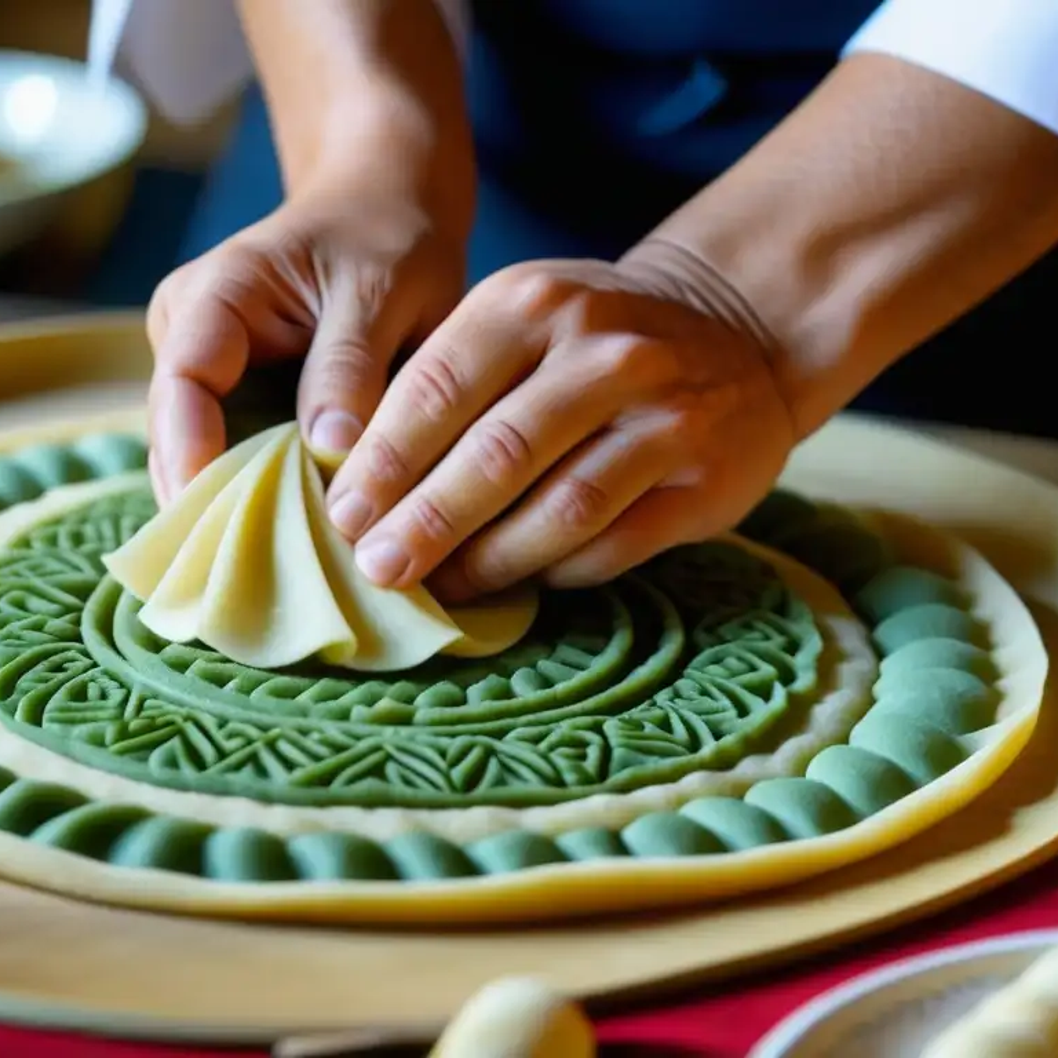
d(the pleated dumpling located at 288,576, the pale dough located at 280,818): 0.11 m.
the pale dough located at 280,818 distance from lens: 0.72 m.
